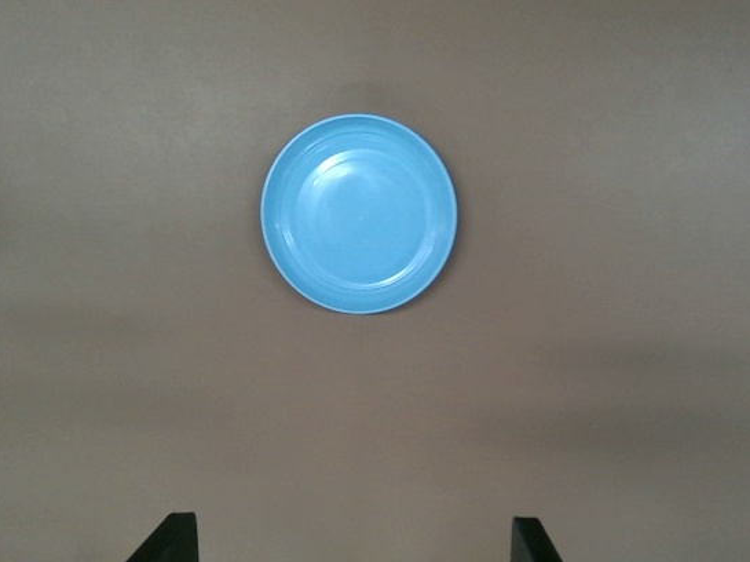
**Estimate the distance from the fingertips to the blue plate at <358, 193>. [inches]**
17.2 inches from the fingertips.

